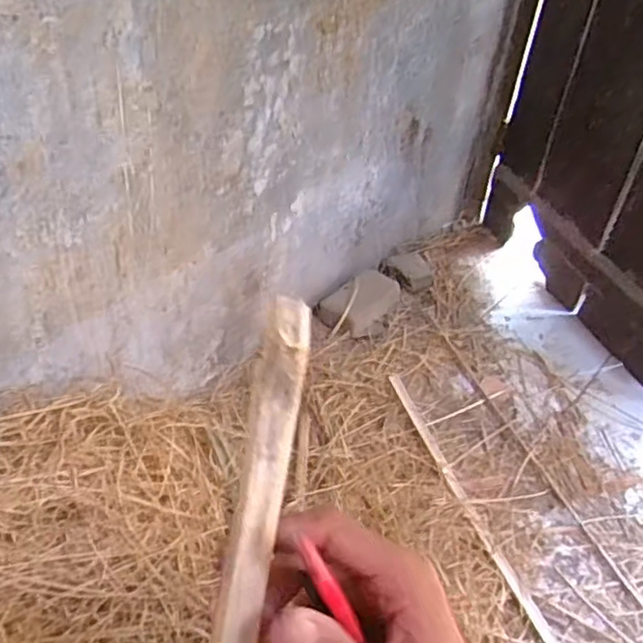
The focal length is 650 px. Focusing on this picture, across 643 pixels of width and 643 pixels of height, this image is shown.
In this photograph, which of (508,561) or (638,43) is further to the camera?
(638,43)

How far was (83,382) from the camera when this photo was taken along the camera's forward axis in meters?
1.060

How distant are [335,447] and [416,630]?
2.944 feet

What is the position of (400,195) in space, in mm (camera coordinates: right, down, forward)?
(196, -313, 1609)

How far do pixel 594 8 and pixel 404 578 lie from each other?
1477 millimetres

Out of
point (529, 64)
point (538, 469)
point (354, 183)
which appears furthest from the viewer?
point (529, 64)

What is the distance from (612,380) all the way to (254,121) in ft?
3.169

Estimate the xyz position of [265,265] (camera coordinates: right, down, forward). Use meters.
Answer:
(-0.112, -0.112, 1.293)

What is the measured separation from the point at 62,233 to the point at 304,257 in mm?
591

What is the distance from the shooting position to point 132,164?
935 mm

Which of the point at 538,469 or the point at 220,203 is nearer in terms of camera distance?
the point at 220,203

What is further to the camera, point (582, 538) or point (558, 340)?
point (558, 340)

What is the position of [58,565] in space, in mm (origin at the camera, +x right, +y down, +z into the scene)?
(-344, 319, 850)

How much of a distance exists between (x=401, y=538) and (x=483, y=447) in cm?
31.7

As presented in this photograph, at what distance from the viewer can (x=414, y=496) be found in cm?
113.0

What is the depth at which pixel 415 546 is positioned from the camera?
3.402ft

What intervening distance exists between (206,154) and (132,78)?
201 mm

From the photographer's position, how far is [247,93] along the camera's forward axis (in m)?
1.046

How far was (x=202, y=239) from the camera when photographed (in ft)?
3.715

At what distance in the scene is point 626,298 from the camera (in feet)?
4.797

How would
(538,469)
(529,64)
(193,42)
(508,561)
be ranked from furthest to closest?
(529,64) > (538,469) > (508,561) > (193,42)

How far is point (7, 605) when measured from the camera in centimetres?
80.4

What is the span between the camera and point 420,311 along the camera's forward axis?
1.570 m
